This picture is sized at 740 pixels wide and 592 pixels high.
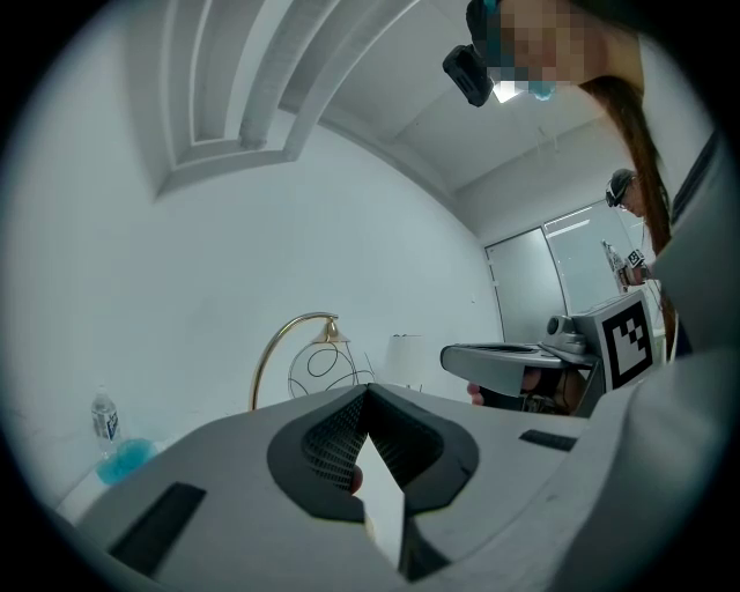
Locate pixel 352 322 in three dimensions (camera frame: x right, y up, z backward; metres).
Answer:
(-0.076, -0.109, -0.738)

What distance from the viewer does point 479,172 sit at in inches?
81.42

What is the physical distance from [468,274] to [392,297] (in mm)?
1245

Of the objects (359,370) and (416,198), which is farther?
(416,198)

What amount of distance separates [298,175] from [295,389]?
92.2 cm

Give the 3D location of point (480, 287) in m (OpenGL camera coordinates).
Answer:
(1.303, 0.110, -1.858)

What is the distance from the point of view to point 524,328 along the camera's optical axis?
73.12 inches

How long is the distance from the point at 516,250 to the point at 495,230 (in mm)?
407

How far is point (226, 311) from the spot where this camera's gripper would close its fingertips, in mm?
583

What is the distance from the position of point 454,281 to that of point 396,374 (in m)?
1.15

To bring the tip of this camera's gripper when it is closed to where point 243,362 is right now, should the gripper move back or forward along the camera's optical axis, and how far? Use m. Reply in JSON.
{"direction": "forward", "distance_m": 0.353}

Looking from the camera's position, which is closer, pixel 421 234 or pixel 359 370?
pixel 359 370

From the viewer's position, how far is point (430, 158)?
1.94 meters

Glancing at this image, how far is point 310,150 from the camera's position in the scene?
2.603 ft

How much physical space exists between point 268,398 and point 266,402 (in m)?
0.02

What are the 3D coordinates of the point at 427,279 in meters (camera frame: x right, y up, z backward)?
(0.395, 0.120, -1.164)

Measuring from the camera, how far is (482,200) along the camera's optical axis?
7.235ft

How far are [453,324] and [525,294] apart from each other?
5.130 ft

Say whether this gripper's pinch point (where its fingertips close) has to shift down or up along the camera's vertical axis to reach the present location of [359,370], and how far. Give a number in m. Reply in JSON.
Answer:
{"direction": "down", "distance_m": 0.043}

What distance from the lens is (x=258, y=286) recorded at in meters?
0.54

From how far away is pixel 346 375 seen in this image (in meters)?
0.20

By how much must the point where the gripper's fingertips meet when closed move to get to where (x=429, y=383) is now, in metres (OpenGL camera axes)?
(0.355, -0.475, -0.858)

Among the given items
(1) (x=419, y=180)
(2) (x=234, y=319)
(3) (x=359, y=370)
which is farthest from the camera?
(1) (x=419, y=180)

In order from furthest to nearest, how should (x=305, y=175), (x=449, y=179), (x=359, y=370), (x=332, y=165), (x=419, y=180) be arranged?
(x=449, y=179) → (x=419, y=180) → (x=332, y=165) → (x=305, y=175) → (x=359, y=370)

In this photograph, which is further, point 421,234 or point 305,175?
point 421,234

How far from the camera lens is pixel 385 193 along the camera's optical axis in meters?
1.11

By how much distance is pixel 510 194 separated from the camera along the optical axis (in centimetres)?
188.0
